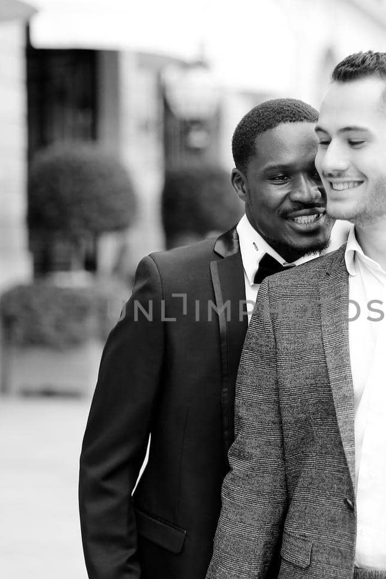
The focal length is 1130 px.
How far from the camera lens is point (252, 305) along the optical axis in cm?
233

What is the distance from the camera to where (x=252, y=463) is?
81.7 inches

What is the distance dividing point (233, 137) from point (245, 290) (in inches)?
13.4

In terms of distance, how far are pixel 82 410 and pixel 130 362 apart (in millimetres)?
7906

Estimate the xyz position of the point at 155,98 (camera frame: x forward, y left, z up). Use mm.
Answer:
(14356, 471, 2404)

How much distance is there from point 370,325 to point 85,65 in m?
12.3

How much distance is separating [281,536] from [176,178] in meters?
11.1

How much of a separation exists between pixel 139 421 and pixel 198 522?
0.76ft

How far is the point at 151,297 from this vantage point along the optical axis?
7.57 ft

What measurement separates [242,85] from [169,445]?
10862 millimetres

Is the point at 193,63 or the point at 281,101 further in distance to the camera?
the point at 193,63

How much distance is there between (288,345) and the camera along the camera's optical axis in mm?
2061

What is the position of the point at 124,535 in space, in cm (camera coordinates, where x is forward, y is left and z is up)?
(227, 14, -49)

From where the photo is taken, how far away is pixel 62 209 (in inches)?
427

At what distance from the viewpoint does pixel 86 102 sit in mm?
13843

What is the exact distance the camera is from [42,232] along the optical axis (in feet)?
37.1

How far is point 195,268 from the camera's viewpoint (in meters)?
2.34

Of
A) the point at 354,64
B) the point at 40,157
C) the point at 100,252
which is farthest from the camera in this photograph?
the point at 100,252

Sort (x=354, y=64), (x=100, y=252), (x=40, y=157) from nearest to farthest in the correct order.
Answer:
(x=354, y=64), (x=40, y=157), (x=100, y=252)

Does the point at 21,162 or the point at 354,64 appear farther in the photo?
the point at 21,162

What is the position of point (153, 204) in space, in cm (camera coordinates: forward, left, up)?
(1407, 49, 104)

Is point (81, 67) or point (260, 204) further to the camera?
point (81, 67)

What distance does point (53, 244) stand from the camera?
43.0ft
